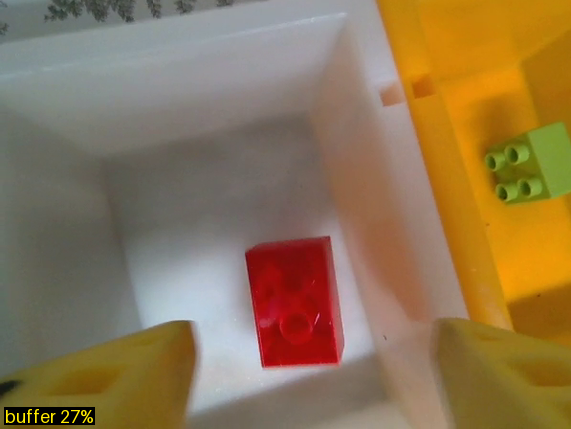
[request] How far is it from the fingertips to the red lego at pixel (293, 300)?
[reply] 31 mm
